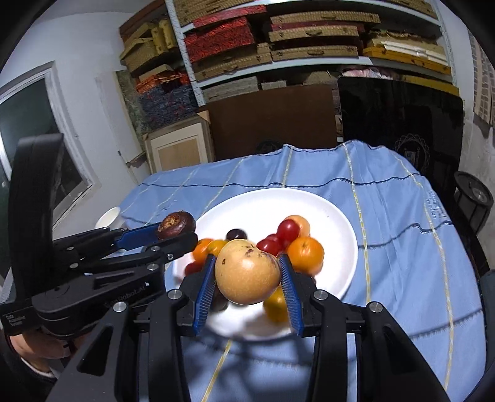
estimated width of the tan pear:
40 millimeters.
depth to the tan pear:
102 millimeters.
